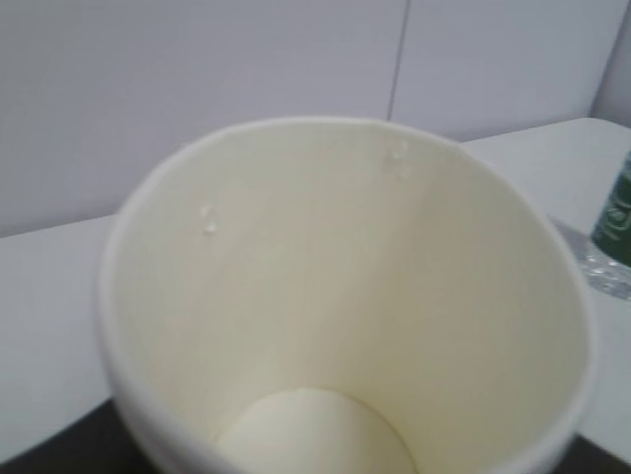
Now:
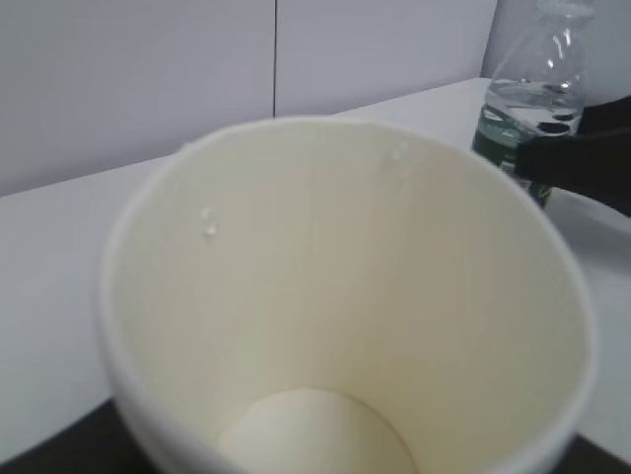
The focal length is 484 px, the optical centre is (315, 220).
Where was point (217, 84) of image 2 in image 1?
[343, 110]
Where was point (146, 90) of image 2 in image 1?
[282, 113]
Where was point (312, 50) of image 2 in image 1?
[433, 81]
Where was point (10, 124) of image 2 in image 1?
[169, 138]
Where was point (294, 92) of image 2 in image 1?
[411, 120]
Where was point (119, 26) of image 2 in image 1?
[269, 54]
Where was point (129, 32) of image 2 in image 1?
[276, 59]
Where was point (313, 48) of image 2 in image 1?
[434, 79]
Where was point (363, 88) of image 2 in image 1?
[477, 119]
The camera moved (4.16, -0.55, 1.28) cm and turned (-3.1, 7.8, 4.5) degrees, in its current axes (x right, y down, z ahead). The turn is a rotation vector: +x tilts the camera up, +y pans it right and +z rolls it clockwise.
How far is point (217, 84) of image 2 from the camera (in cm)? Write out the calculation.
Match in image 1: (343, 110)
Lens distortion: small
Without the rotation = (343, 110) rotated by (3.1, -7.8, -4.5) degrees = (267, 82)
Disparity in x = 267 - 217 = 50 px
Pixels from centre = 267 - 315 = -48 px
Depth = (focal length * move right - pixels from centre * move ahead) / disparity = (484 * 4.16 - (-48) * 1.28) / 50 = (2013.44 - (-61.44)) / 50 = 2074.88 / 50 = 41.5 cm
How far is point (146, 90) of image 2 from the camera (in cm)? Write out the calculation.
Match in image 1: (282, 113)
Lens distortion: small
Without the rotation = (282, 113) rotated by (3.1, -7.8, -4.5) degrees = (204, 88)
Disparity in x = 204 - 146 = 58 px
Pixels from centre = 204 - 315 = -111 px
Depth = (focal length * move right - pixels from centre * move ahead) / disparity = (484 * 4.16 - (-111) * 1.28) / 58 = (2013.44 - (-142.08)) / 58 = 2155.52 / 58 = 37.2 cm
